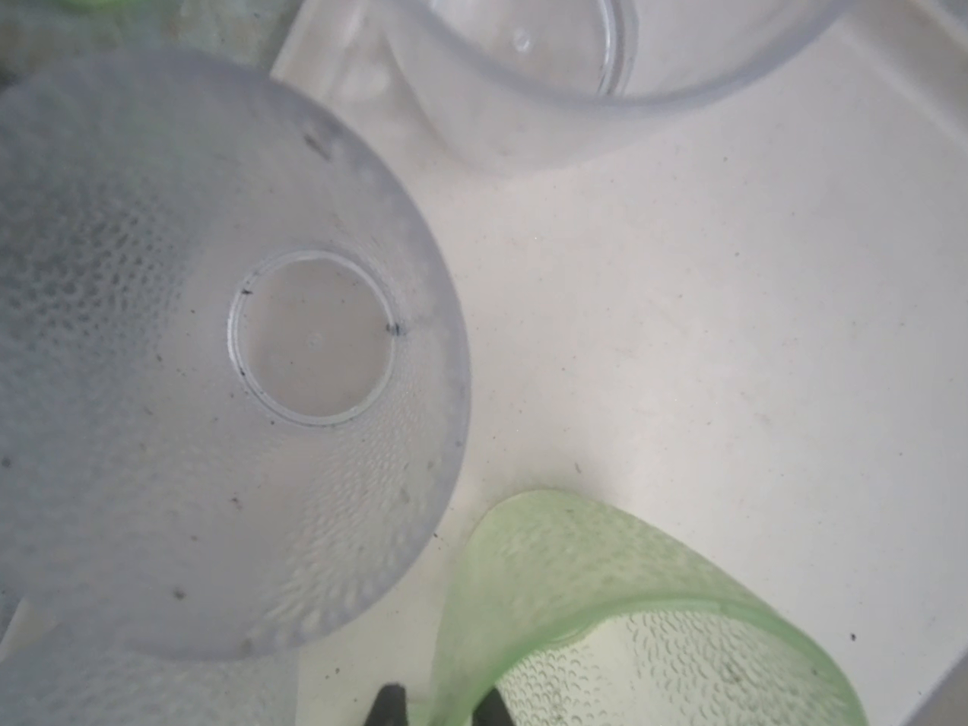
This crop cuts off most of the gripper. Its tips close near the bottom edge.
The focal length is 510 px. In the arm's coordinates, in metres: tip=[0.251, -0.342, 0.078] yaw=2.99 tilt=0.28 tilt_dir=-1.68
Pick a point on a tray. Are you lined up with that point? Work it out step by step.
Tray: at (753, 347)
Where the gripper would land: (440, 714)
Error right in the image ≈ 0.089 m
Error up in the image ≈ 0.059 m
Image right, in the arm's axes = (cos(yaw), sin(yaw)) = (cos(2.99), sin(2.99)) = (-0.989, 0.151)
Image up, in the arm's axes = (-sin(yaw), cos(yaw)) = (-0.151, -0.989)
Move = error right × image right + error up × image up = 0.089 × (-0.989, 0.151) + 0.059 × (-0.151, -0.989) = (-0.097, -0.045) m
Target = tip + move = (0.251, -0.342) + (-0.097, -0.045) = (0.154, -0.387) m
Length of the move = √((-0.097)² + (-0.045)²) = 0.107 m
Lined up (within 0.02 m)? 0.107 ≥ 0.02, so no
